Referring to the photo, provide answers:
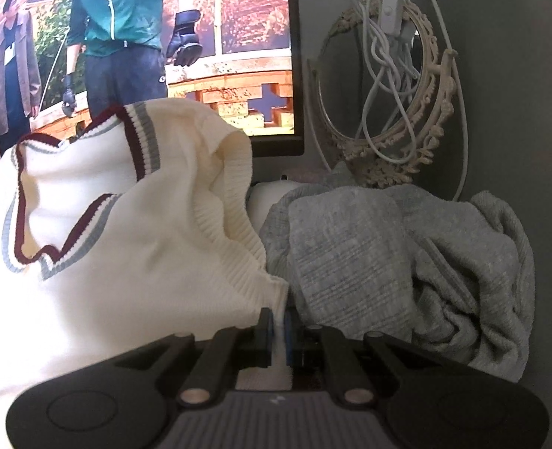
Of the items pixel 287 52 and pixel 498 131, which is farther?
pixel 287 52

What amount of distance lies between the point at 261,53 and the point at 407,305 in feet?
0.662

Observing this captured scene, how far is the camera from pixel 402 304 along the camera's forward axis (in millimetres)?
102

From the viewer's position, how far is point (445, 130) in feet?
0.584

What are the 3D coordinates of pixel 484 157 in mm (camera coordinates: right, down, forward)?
(144, -50, 151)

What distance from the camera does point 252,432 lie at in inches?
1.63

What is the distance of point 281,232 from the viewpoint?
153 millimetres

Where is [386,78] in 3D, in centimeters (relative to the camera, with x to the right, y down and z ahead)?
(8.9, -12.1, 19.3)

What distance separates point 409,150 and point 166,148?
179 mm

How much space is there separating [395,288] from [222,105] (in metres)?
0.183

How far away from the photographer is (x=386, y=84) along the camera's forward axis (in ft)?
0.641

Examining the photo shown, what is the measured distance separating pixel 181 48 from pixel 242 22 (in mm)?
53

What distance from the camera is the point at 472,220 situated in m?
0.128

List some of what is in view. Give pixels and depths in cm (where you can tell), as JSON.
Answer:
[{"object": "crumpled grey knit", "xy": [411, 261]}, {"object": "cream vest", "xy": [138, 239], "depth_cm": 14.6}, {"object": "fancy mirror", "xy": [384, 101]}, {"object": "lit screen", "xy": [205, 51], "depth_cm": 18.8}]

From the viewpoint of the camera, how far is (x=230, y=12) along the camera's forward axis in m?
0.174

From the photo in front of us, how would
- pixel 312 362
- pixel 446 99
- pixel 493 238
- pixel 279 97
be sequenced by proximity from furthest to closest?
pixel 279 97
pixel 446 99
pixel 493 238
pixel 312 362

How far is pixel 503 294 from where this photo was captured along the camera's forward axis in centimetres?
9.5

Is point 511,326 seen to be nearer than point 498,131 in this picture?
Yes
